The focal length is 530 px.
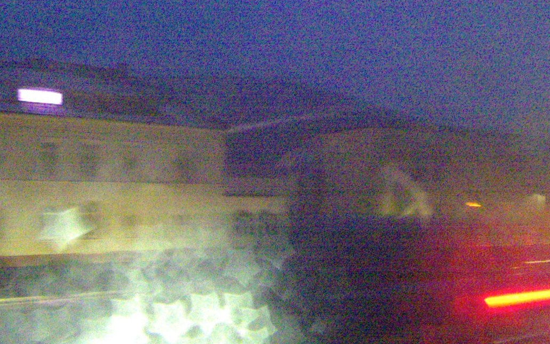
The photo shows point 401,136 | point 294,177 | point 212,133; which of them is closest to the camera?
point 212,133

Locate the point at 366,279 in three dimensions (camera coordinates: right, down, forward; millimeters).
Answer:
(776, 883, 4516)

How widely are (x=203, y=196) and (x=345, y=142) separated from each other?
1960cm

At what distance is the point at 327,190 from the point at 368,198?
19.9 ft

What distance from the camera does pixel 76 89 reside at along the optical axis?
115 feet

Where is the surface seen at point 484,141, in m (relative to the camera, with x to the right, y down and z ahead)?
(22.34, -3.03, 59.18)

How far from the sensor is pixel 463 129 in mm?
59195

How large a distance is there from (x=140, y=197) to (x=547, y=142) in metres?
51.0

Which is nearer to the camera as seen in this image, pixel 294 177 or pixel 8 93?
pixel 8 93

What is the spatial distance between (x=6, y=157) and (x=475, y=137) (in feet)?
153

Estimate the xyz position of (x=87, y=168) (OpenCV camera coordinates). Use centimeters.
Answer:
(-1284, -23, 3510)

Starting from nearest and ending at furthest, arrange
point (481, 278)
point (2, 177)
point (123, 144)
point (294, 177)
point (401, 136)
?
point (481, 278) < point (2, 177) < point (123, 144) < point (401, 136) < point (294, 177)

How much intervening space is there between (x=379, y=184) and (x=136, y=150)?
79.6ft

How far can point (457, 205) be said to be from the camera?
5713 cm

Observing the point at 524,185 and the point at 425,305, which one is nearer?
the point at 425,305

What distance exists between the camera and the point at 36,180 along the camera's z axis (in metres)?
33.0

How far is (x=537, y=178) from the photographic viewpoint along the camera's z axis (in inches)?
2546

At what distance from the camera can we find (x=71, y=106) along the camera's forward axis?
1363 inches

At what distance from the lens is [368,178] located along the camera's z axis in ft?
168

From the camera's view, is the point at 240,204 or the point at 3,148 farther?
the point at 240,204

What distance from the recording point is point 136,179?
36782mm

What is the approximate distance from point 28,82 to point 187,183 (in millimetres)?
12841

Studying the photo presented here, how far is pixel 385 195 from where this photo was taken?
51370 millimetres
